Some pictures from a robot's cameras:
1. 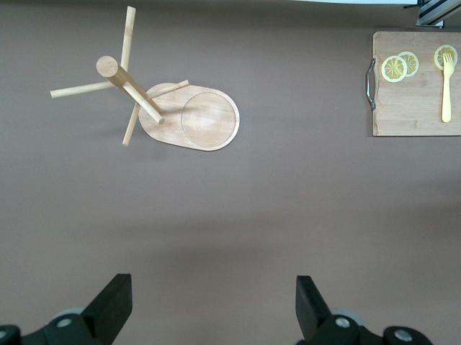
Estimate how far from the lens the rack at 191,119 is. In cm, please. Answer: 61.0cm.
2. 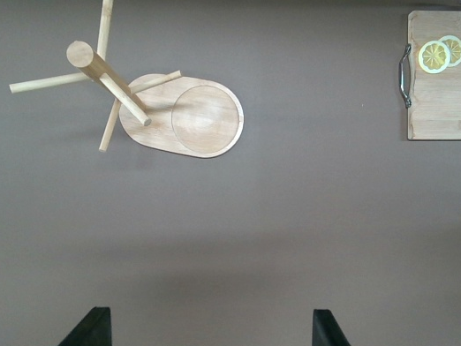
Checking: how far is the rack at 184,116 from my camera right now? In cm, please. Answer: 61.1cm.
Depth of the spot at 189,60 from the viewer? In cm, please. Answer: 61.7cm.
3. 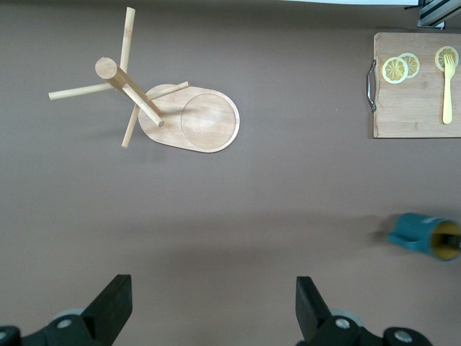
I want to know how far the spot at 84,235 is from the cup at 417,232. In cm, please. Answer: 71.7cm.
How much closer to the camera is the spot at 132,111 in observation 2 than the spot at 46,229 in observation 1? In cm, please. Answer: 25.1cm.
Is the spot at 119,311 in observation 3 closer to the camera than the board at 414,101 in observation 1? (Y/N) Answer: Y.
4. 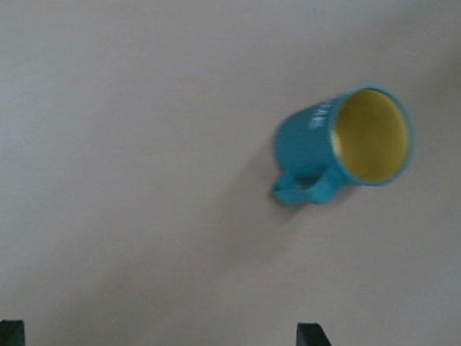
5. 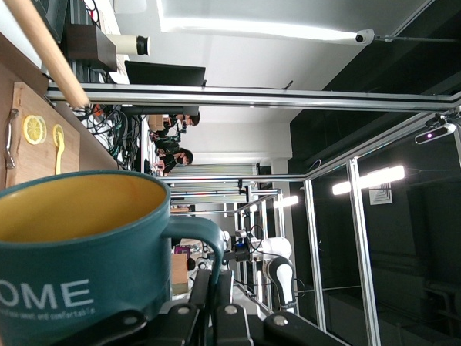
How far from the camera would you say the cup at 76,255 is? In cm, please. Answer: 9.7cm.
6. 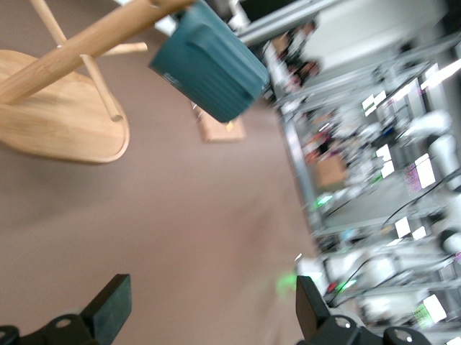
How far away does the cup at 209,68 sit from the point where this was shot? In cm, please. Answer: 25.3cm.
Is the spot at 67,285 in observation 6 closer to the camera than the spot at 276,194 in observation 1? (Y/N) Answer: Y.
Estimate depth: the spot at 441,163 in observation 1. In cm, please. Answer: 67.4cm.
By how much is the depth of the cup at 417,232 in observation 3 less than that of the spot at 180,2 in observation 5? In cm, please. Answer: 237.0cm.
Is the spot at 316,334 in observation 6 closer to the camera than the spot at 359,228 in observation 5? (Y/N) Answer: Y.
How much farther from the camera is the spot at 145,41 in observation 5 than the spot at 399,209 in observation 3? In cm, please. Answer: 42.6cm.
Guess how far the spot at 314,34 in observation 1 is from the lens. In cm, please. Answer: 63.1cm.
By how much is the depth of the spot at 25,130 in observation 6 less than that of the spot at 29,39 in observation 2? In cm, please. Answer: 27.3cm.
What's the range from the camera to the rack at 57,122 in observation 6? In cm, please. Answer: 36.3cm.
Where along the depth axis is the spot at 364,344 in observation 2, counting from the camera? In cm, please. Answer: 65.1cm.
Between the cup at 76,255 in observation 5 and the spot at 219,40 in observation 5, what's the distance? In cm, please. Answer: 376.8cm.
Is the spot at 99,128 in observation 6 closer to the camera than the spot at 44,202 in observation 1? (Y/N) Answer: Y.
